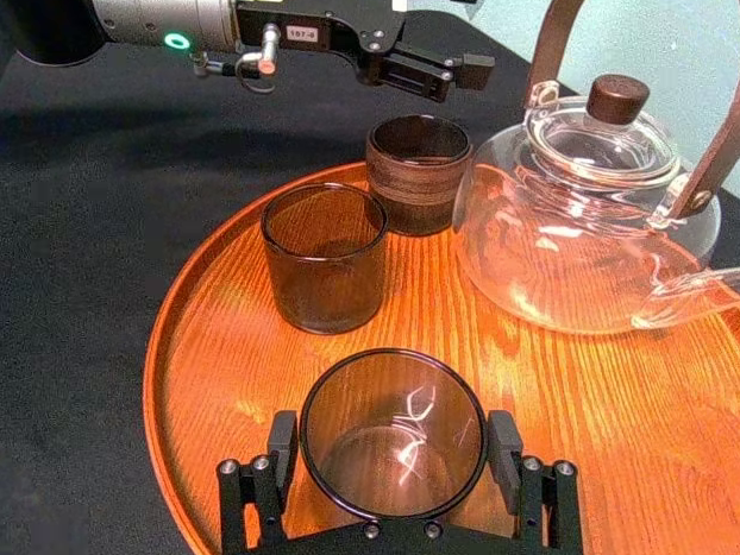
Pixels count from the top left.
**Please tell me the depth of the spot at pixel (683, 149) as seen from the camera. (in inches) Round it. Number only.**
16

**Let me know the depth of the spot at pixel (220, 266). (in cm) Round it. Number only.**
30

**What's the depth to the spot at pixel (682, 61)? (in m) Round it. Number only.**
0.40

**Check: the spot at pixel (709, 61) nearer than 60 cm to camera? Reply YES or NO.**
YES

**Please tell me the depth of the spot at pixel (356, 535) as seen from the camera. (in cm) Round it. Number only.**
12

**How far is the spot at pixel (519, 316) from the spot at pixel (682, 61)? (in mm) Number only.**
307

